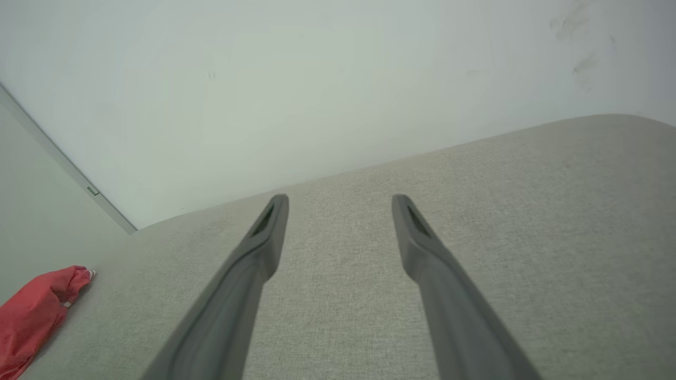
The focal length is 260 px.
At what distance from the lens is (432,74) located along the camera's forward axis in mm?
538

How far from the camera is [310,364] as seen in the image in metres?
0.211

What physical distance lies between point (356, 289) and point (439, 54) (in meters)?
0.491

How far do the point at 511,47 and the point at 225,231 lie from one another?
0.639m

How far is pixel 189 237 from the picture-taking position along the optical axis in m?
0.485

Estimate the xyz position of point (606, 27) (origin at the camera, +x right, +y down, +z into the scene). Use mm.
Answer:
(501, -295, 445)

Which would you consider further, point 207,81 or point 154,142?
point 154,142

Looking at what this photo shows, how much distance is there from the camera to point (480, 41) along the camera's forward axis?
494 mm

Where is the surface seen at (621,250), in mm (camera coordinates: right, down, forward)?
(230, 53, 195)

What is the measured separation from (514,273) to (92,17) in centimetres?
93.4

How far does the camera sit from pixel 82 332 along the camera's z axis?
357 millimetres

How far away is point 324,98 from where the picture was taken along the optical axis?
0.599 meters

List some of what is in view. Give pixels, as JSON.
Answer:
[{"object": "garment", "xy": [34, 314]}]

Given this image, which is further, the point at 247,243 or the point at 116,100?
the point at 116,100

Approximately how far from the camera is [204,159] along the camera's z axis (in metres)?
0.742

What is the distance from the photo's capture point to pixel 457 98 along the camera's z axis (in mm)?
554

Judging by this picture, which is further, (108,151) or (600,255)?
(108,151)

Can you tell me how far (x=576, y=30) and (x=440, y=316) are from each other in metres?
0.663
